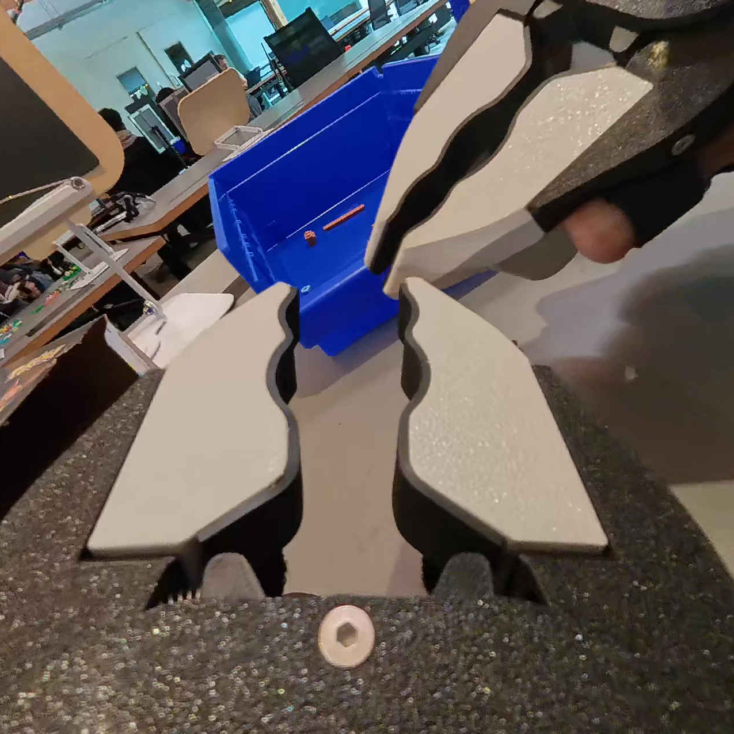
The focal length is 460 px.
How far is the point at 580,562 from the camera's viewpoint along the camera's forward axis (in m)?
0.065

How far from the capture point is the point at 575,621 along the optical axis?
0.059 meters

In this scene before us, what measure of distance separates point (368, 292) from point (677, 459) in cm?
16.6

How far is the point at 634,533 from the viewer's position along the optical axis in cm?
6.8

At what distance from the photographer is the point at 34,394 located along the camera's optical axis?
38.6 cm

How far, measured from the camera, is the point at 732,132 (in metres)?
0.127

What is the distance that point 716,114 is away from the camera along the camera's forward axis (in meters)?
0.106

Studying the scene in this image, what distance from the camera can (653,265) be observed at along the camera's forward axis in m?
0.229

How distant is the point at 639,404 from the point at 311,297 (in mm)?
168

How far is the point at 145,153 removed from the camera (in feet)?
10.001

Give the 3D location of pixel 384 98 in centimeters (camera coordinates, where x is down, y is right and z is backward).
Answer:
(-29.0, 1.7, -46.8)

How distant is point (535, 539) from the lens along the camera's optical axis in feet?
0.219

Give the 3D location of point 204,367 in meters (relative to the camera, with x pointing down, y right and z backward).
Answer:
(-0.001, -0.034, -0.094)

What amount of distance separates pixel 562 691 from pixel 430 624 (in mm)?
14

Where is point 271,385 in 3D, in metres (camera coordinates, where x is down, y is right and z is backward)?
(0.003, -0.019, -0.089)
